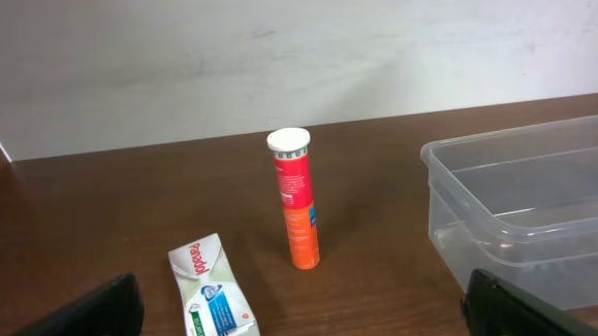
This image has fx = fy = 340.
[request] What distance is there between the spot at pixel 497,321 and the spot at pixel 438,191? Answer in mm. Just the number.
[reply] 216
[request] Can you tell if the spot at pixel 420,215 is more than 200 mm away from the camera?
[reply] yes
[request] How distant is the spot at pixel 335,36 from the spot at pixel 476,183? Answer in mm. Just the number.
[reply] 355
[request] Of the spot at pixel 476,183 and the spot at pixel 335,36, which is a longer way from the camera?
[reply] spot at pixel 335,36
